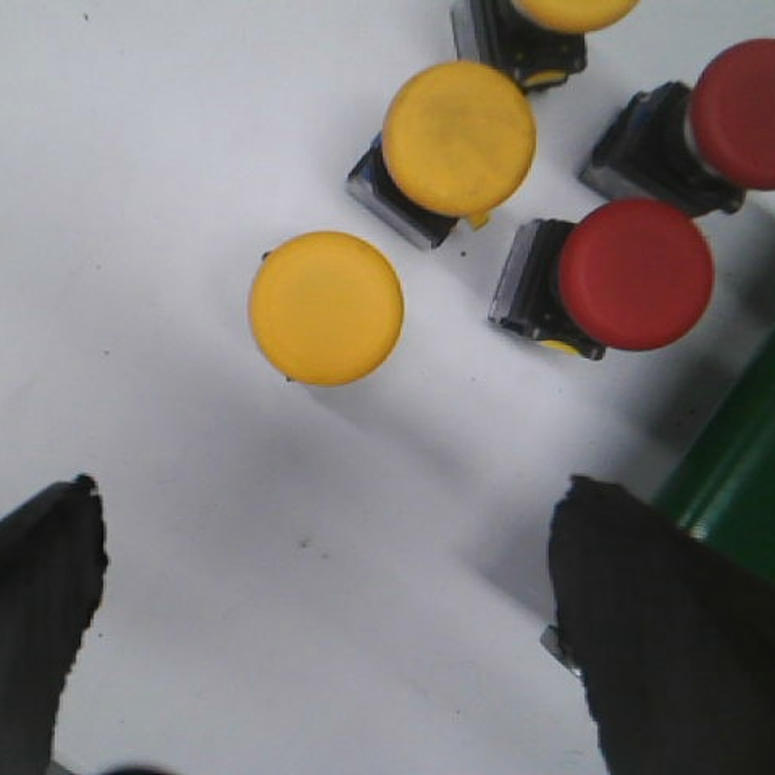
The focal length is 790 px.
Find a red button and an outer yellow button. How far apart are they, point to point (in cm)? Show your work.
Red button: pixel (762, 104), depth ≈ 19.8 cm
Outer yellow button: pixel (325, 305), depth ≈ 19.1 cm
Offset in the image plane ≈ 11.9 cm
Depth offset = 19.8 - 19.1 = 0.7 cm
Straight-line distance = √(offset in the image plane² + depth offset²) = √(11.9² + 0.7²) = 11.9 cm
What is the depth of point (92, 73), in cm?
26.1
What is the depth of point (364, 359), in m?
0.192
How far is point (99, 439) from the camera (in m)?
0.262
